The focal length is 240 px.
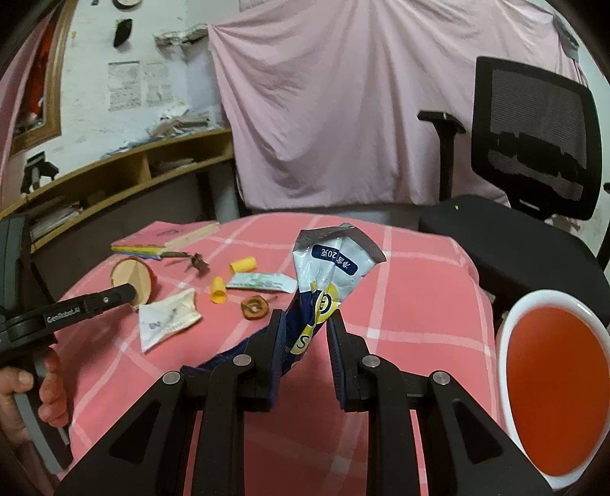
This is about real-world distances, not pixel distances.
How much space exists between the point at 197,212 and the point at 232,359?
4.752 ft

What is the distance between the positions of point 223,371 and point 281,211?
1.135m

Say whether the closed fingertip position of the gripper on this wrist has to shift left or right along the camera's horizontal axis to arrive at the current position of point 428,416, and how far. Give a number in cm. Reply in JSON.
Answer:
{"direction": "right", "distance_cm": 3.9}

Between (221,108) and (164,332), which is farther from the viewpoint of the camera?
(221,108)

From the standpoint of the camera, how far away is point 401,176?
2.743 ft

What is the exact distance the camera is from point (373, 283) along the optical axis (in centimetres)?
21.2

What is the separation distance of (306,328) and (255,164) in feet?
3.561

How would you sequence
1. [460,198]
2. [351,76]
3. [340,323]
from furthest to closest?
[351,76]
[460,198]
[340,323]

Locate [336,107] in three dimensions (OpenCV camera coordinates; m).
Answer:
(0.137, -0.608, 0.829)

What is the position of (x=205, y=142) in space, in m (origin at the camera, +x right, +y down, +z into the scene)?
(-0.488, -0.558, 1.005)

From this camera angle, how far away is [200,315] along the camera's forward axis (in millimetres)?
189

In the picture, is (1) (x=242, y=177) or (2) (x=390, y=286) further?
(1) (x=242, y=177)

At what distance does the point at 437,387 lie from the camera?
0.058 m

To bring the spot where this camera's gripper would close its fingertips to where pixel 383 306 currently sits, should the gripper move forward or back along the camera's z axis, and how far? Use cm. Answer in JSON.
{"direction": "forward", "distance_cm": 5.9}

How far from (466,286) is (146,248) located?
0.435 meters

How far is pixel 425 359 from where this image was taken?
13.9 cm

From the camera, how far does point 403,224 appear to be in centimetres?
97.2

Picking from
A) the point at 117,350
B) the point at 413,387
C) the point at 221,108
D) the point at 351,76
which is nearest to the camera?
the point at 413,387

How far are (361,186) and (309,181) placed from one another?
0.240 m

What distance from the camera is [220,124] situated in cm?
99.2

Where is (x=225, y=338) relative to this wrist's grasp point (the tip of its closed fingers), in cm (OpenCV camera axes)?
(-6.4, 3.1, 4.4)

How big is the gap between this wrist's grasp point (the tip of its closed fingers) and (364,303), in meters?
0.084

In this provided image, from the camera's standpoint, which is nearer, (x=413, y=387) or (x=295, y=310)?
(x=413, y=387)

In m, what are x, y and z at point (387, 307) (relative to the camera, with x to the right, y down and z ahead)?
(0.072, 0.045, 0.187)

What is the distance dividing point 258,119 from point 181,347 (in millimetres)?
1056

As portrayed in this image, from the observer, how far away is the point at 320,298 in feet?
0.323

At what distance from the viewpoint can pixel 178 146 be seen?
0.897m
